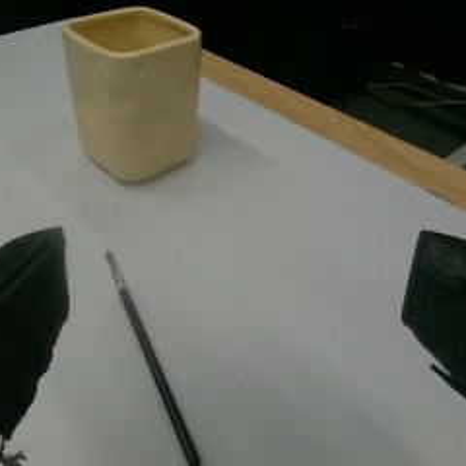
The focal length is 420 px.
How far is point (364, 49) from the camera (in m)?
1.711
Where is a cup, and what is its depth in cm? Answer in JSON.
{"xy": [134, 90], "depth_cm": 28.8}
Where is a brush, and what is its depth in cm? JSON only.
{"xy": [150, 354], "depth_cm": 24.3}
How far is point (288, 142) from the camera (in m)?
0.410
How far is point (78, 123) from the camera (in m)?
0.349
